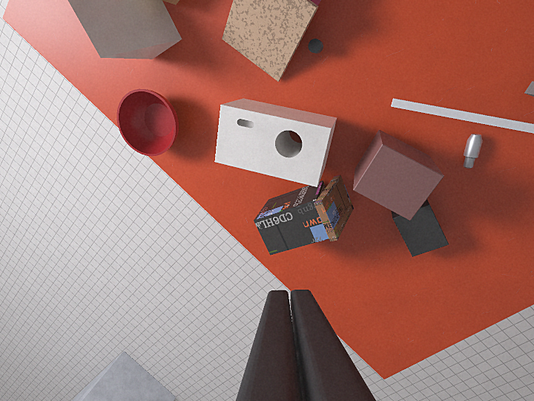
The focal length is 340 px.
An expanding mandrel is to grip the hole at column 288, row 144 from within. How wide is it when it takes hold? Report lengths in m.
0.03 m.
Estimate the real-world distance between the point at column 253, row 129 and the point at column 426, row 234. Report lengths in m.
0.25 m.
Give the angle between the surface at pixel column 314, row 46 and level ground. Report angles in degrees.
1°.
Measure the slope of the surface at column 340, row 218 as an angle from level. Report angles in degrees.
78°.
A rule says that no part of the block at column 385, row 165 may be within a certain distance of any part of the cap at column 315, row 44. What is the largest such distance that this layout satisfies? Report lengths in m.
0.12 m.
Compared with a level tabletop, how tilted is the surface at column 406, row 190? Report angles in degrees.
0°.
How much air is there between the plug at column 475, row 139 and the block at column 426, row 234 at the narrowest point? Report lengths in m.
0.05 m.
